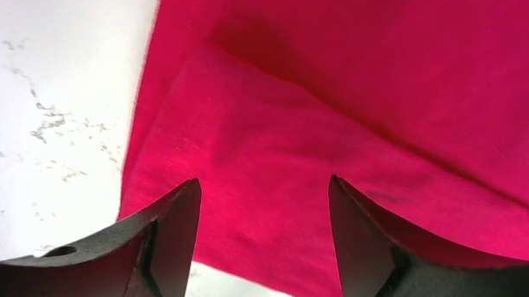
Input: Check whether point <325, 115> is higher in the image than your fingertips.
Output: Yes.
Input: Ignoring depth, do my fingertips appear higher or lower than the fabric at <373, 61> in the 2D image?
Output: The fingertips are lower in the 2D image.
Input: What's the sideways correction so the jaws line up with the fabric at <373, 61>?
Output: From here, 4.5 centimeters right.
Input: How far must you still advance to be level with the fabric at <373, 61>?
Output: The fabric at <373, 61>: 3.4 centimeters.
